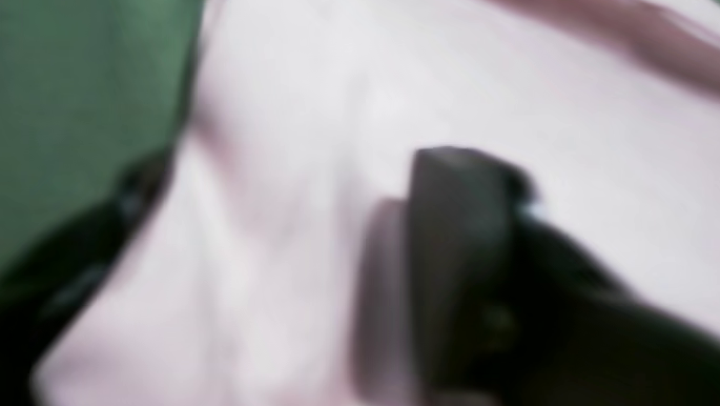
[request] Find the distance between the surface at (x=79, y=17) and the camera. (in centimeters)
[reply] 11.9 cm.
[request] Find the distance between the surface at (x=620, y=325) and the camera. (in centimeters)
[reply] 7.0 cm.
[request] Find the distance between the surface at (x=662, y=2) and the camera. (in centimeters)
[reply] 15.1 cm.
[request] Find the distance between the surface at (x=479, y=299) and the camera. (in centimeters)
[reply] 8.9 cm.
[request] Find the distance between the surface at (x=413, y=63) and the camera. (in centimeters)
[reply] 13.4 cm.
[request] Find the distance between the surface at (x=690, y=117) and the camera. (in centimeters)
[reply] 15.0 cm.
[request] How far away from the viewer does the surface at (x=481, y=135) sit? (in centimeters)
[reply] 13.3 cm.
